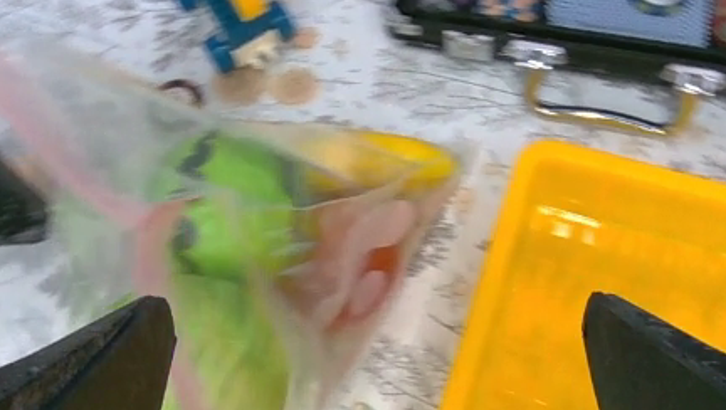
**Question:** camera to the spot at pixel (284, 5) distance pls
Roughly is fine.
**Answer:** 53 cm

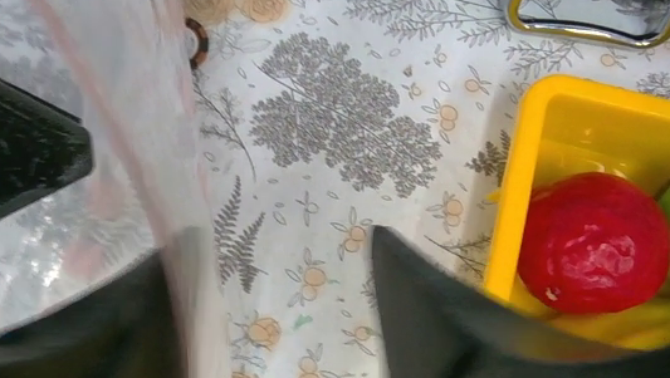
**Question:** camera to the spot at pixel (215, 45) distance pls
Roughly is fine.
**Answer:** 35 cm

